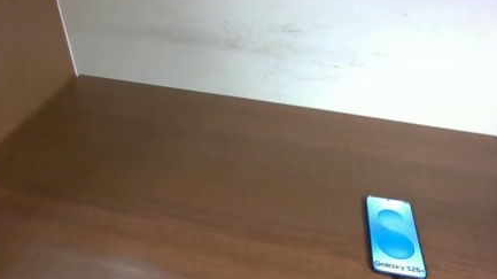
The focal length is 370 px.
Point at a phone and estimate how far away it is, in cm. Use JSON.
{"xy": [398, 260], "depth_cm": 54.2}
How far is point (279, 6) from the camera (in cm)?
73.9
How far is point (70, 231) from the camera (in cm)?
56.5
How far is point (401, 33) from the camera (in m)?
0.72
